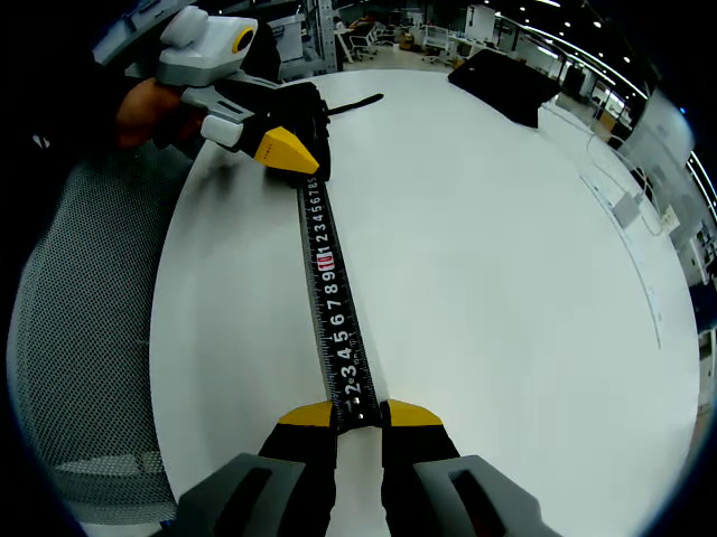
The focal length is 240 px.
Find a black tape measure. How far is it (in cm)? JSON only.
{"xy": [342, 352], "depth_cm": 11.5}
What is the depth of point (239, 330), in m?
0.143
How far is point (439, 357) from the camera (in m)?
0.132
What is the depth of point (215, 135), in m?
0.129
